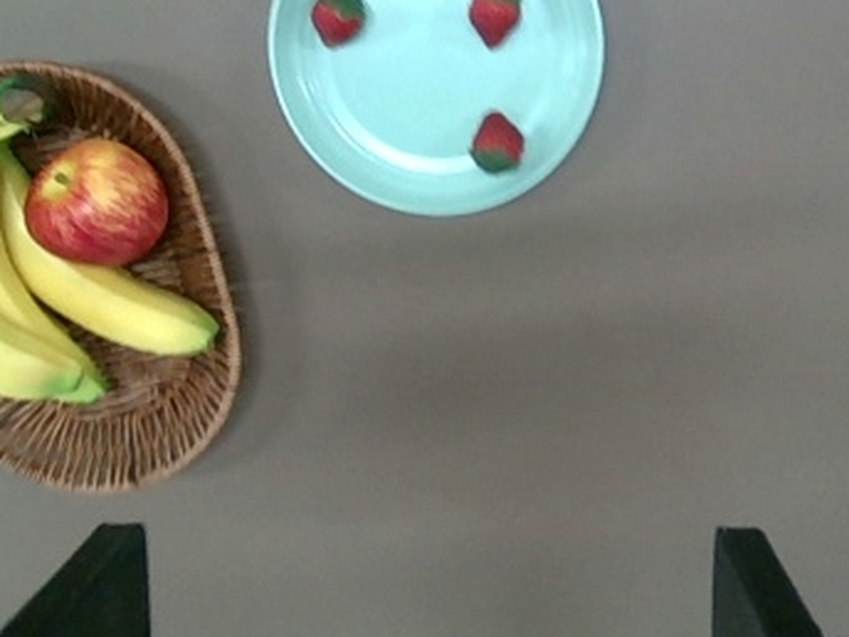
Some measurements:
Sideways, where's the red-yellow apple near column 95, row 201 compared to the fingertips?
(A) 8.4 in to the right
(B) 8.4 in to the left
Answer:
B
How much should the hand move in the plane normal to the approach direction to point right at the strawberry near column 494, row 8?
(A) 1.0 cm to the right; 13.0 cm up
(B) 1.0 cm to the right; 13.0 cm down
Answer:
A
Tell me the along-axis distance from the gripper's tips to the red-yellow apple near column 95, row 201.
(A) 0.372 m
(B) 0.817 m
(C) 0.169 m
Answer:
A
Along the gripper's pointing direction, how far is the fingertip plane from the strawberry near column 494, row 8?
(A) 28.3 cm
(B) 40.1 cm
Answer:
B
